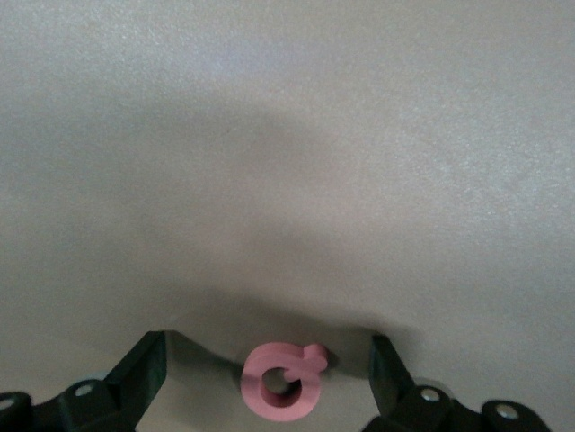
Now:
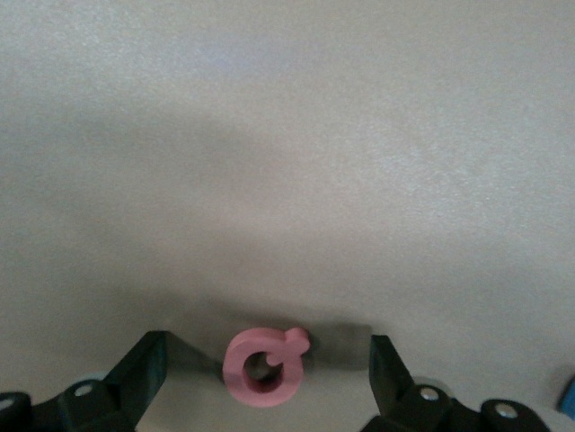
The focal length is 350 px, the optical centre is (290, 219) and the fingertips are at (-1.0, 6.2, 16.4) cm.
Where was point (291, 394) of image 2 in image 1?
[308, 411]
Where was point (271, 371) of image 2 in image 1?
[289, 386]
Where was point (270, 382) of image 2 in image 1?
[288, 396]
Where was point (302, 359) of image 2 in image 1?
[319, 375]
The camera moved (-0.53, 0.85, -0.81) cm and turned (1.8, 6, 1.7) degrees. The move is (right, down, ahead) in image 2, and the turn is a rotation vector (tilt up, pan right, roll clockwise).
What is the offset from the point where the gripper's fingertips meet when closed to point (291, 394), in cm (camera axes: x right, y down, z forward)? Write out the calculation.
Match in image 1: (308, 411)
Lens distortion: small
Corrected for the turn = (308, 411) rotated by (-1.8, -6, -1.7) degrees = (277, 425)
Disparity in y = 425 - 394 = 31 px
Pixels from centre = 425 - 219 = 206 px
Depth = (focal length × move down - pixels from centre × move ahead) / disparity = (350 × 0.85 - 206 × (-0.81)) / 31 = (297.5 - (-166.86)) / 31 = 464.36 / 31 = 15.0 cm
Right of the camera = (x - centre x) × depth / focal length = (291 - 290) × 15.0 / 350 = 0.0 cm
Down from the camera = (y - centre y) × depth / focal length = (394 - 219) × 15.0 / 350 = 7.5 cm
Offset = (right, down, depth) - fingertips = (0.0, 7.5, 15.0) - (-1.0, 6.2, 16.4) = (1.0, 1.3, -1.4) cm
Would the fingertips close on that exact spot? maybe
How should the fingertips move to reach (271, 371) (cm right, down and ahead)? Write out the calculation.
Match in image 1: (289, 386)
Lens distortion: small
Corrected for the turn = (289, 386) rotated by (-1.8, -6, -1.7) degrees = (257, 401)
Disparity in y = 401 - 371 = 30 px
Pixels from centre = 401 - 219 = 182 px
Depth = (focal length × move down - pixels from centre × move ahead) / disparity = (350 × 0.85 - 182 × (-0.81)) / 30 = (297.5 - (-147.42)) / 30 = 444.92 / 30 = 14.8 cm
Right of the camera = (x - centre x) × depth / focal length = (271 - 290) × 14.8 / 350 = -0.8 cm
Down from the camera = (y - centre y) × depth / focal length = (371 - 219) × 14.8 / 350 = 6.4 cm
Offset = (right, down, depth) - fingertips = (-0.8, 6.4, 14.8) - (-1.0, 6.2, 16.4) = (0.2, 0.2, -1.6) cm
Would the fingertips close on that exact spot? yes
